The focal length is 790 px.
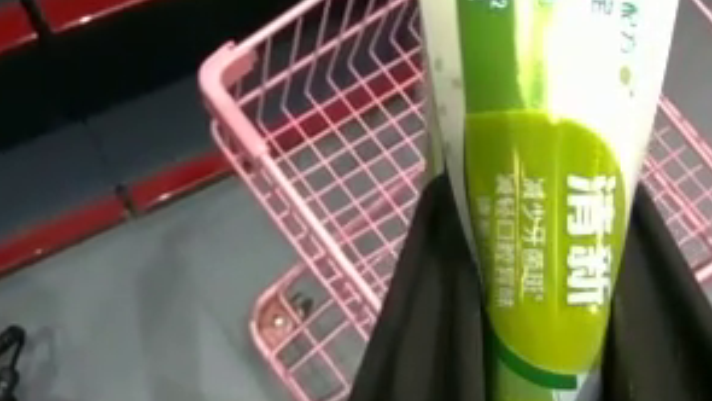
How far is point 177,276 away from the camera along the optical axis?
1240 mm

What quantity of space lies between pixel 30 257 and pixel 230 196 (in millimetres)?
292

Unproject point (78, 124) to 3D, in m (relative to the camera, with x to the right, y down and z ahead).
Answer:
(-0.397, -0.108, 1.202)

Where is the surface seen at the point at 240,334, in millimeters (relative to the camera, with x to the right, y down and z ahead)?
(-176, 203, 1224)

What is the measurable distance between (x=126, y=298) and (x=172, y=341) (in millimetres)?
94

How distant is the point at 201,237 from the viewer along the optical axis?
126.0 centimetres

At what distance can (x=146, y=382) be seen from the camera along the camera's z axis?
119.2 cm

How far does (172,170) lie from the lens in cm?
120.4

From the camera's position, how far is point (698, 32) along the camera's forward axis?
157.1cm

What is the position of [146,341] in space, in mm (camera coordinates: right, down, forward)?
(-308, 208, 1208)

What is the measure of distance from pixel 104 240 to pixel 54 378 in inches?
8.19

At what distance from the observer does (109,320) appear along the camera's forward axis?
1.21m

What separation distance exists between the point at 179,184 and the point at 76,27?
0.39m

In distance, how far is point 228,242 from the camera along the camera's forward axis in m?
1.26

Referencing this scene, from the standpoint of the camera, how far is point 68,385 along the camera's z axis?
118.1 centimetres

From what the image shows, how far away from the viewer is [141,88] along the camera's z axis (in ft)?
4.00
